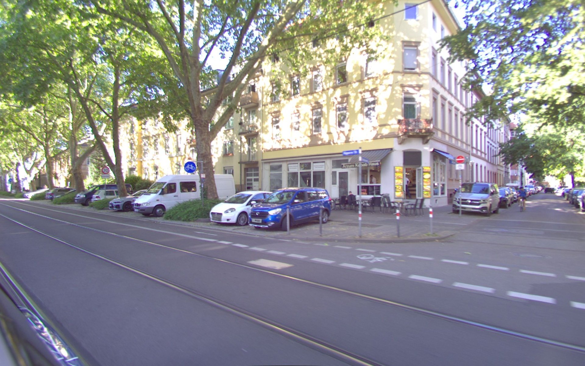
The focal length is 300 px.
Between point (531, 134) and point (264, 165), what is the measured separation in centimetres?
3456

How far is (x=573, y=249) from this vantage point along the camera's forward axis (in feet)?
27.4

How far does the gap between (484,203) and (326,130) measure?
12261 millimetres

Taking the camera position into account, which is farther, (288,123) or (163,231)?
(288,123)

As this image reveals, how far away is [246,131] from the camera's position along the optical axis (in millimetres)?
31310

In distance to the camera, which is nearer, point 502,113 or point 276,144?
point 502,113

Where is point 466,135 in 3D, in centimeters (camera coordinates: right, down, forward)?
(1852, -468, 3147)

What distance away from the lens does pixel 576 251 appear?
8230 millimetres

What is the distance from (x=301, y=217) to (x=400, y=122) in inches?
475

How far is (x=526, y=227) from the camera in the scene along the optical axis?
42.0 feet

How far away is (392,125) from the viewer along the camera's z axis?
69.5 feet

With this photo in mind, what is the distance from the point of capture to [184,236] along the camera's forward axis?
11.0 meters

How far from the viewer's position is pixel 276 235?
1174cm

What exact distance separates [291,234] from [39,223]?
1220 cm

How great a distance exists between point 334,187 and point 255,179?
30.6ft

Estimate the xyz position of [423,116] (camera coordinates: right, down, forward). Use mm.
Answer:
(9549, -4465, 21400)

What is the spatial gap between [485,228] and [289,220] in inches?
317

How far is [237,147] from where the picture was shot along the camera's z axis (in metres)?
32.2

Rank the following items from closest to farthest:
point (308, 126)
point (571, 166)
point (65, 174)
point (308, 126) → point (571, 166) → point (65, 174)

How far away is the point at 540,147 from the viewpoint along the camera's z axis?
36.6 metres

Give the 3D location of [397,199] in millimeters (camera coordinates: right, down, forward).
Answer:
(7528, 1129, 20912)

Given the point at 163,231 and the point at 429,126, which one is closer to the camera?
the point at 163,231

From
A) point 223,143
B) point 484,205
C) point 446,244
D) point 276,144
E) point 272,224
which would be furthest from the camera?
point 223,143
